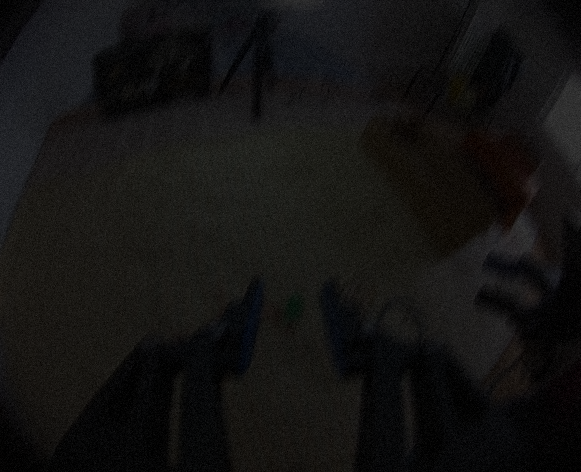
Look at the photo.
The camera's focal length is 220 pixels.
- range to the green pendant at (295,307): 0.20m
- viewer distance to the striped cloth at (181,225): 0.22m
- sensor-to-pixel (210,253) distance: 0.21m
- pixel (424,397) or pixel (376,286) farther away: pixel (376,286)
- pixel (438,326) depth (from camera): 0.22m
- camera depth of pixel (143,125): 0.29m
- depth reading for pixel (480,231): 0.26m
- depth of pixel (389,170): 0.33m
